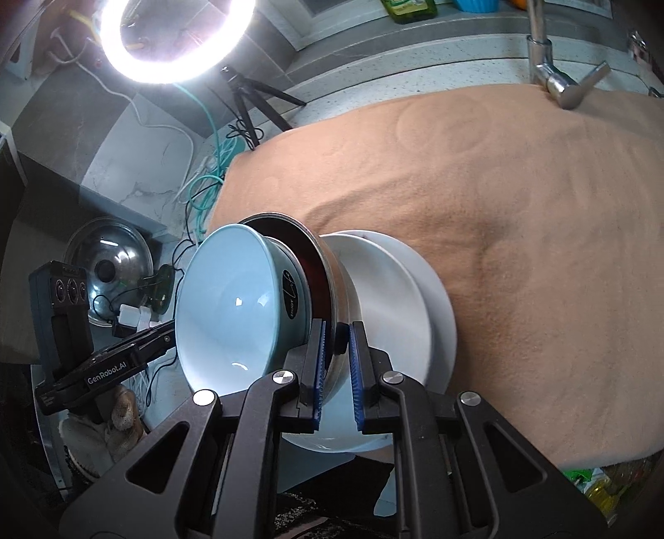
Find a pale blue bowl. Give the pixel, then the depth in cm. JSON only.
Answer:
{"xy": [233, 307], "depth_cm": 16.1}

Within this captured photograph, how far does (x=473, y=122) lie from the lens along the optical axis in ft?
0.750

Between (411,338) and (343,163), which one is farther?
(343,163)

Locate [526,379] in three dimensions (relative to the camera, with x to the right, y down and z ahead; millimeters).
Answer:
(152, 92, 142)

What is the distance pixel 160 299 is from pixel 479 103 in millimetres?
745

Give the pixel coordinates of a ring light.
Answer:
(174,37)

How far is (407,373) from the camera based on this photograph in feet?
0.489

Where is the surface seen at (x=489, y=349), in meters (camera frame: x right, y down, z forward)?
(0.124, 0.069, 0.168)

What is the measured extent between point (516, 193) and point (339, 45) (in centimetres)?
42.5

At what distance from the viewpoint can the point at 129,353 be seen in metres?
0.119

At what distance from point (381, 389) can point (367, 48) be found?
19.95 inches

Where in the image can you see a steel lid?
(108, 265)

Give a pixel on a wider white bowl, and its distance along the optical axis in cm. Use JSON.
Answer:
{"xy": [439, 314], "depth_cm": 17.5}

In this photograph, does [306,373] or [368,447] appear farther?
[368,447]

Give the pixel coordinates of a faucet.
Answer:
[556,78]

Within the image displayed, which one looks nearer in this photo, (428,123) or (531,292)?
(531,292)

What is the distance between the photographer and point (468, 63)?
0.295 m

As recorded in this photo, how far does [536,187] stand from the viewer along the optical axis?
0.577 ft

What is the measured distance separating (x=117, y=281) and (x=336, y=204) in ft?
2.130

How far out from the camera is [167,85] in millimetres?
418

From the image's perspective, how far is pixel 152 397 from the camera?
46.6 centimetres

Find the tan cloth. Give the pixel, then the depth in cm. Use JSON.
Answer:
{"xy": [518, 207], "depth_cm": 18.3}

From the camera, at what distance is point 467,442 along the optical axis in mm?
49
